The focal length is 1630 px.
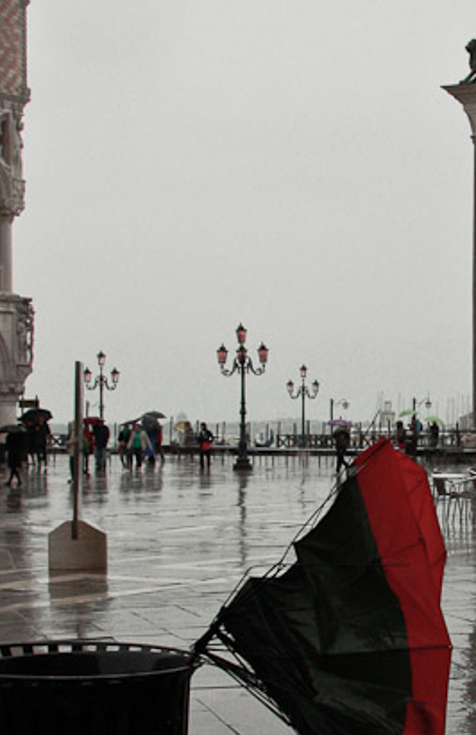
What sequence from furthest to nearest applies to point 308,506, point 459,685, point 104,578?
point 308,506, point 104,578, point 459,685

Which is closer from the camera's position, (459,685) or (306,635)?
(306,635)

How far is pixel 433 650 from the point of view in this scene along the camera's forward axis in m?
3.42

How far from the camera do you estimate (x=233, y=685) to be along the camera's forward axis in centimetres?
806

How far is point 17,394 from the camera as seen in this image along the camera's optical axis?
49.8 m

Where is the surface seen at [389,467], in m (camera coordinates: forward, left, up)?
(3.53, -0.33, -0.22)

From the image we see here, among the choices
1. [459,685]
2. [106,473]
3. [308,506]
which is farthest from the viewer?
[106,473]

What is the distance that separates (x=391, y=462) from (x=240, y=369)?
44747 mm

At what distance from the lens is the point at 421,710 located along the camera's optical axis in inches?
133

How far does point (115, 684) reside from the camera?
3319 millimetres

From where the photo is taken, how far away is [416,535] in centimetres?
348

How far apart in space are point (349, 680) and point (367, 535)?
1.03 ft

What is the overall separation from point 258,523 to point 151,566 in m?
6.35

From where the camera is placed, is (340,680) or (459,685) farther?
(459,685)

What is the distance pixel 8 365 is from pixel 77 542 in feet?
120

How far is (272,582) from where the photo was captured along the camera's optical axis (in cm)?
353

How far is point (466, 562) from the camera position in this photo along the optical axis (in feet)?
49.8

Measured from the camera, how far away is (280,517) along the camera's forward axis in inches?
874

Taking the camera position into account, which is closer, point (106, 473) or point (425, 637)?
point (425, 637)

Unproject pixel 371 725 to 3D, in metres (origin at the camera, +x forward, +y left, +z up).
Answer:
(3.40, -0.28, -0.76)

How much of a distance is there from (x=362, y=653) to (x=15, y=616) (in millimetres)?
7670

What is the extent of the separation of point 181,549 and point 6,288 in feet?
111

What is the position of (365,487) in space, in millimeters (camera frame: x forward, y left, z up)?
(3508, -277, -260)
